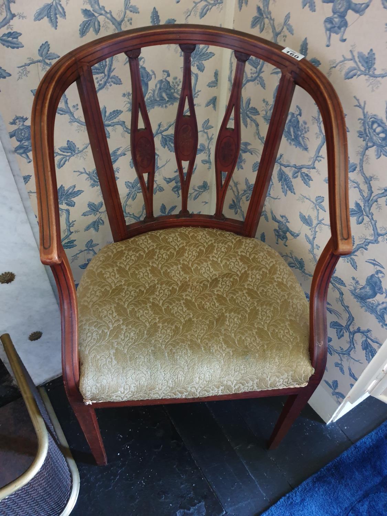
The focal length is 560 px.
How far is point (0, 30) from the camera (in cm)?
110.4
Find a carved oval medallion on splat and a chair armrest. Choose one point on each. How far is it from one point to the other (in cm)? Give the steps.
Carved oval medallion on splat: at (185, 141), depth ~ 129.1 cm
Chair armrest: at (333, 152), depth ~ 110.2 cm
Offset in the image plane ~ 29.7 cm
Depth offset = 129.1 - 110.2 = 18.9 cm
Total distance = sqrt(offset in the image plane**2 + depth offset**2) = sqrt(29.7**2 + 18.9**2) = 35.2 cm
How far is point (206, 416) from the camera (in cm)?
155.6
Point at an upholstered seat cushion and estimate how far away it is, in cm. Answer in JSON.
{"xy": [191, 318], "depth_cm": 120.1}
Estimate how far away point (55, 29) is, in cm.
115.3
